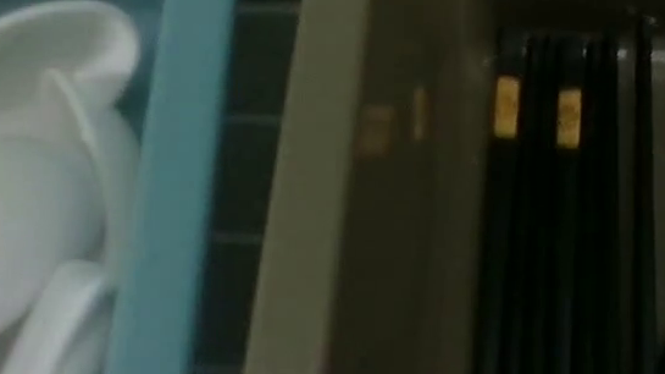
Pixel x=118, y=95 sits 12 in from the camera.
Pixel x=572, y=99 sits 12 in from the camera.
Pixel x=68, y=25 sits 12 in from the camera.
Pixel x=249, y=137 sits 9 in from the camera.
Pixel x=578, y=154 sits 11 in from the camera.
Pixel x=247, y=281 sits 8 in from the camera.
